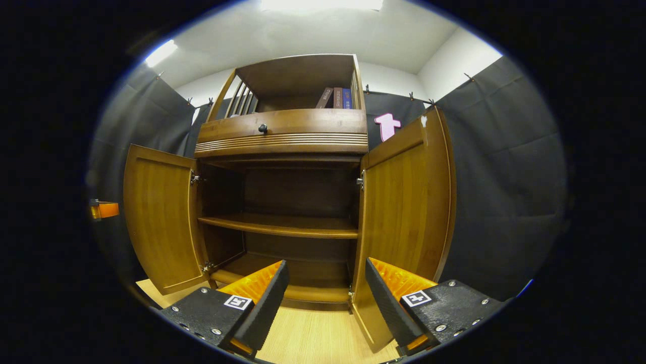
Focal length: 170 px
| the surface at (262, 88) range from camera | 30 inches |
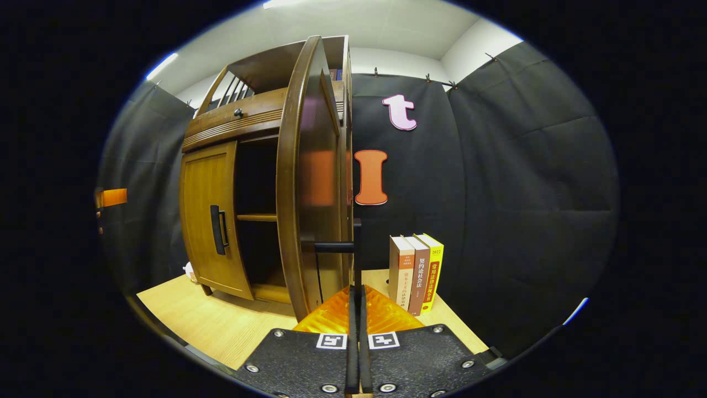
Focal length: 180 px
| the surface at (366, 105) range from camera | 37 inches |
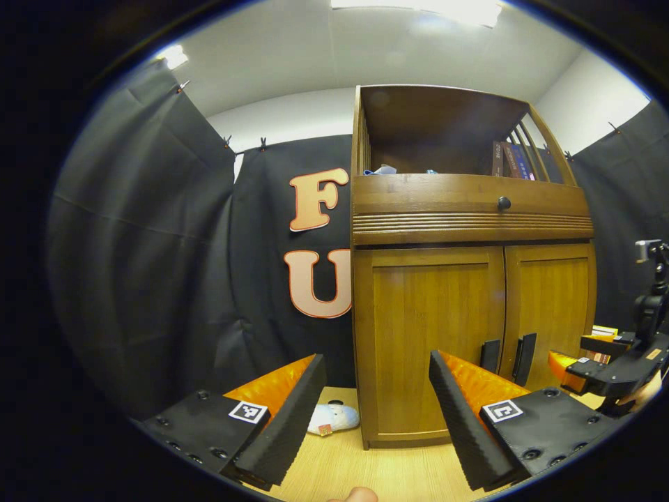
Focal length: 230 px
| the surface at (484, 207) range from camera | 13 inches |
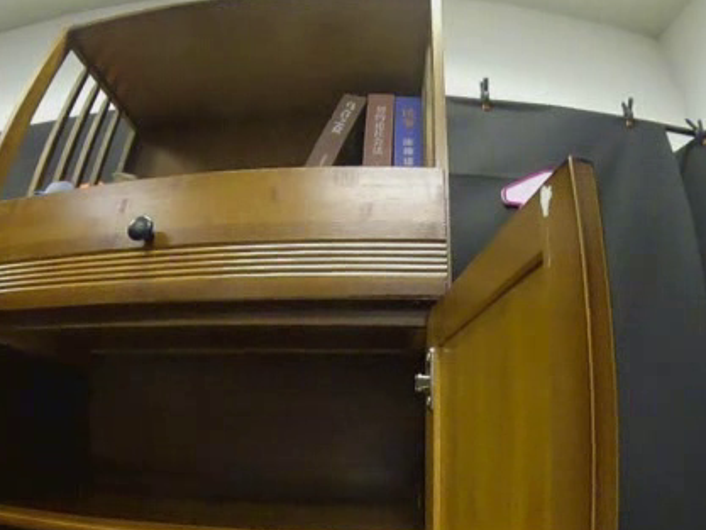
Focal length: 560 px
| the surface at (249, 77) range from camera | 37 inches |
